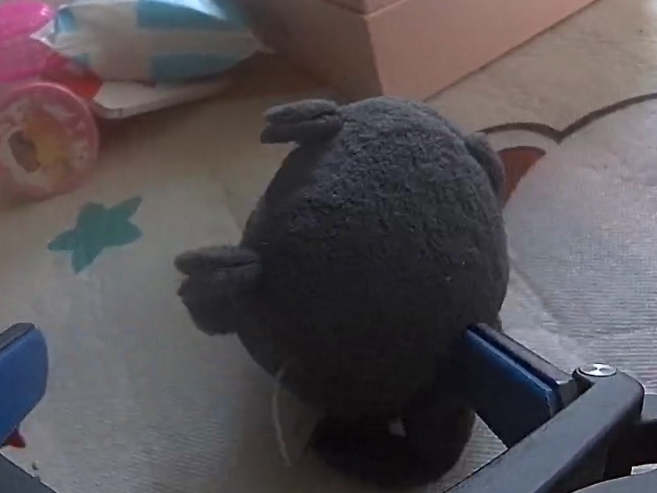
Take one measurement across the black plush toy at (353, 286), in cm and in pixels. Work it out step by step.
Actual size ≈ 7.4 cm
Edge pixels: (298, 395), (442, 116)
Size in the image = √((442 − 298)² + (395 − 116)²) = 314 px
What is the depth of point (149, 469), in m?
0.184
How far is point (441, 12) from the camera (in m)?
0.273
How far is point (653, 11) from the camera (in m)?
0.299
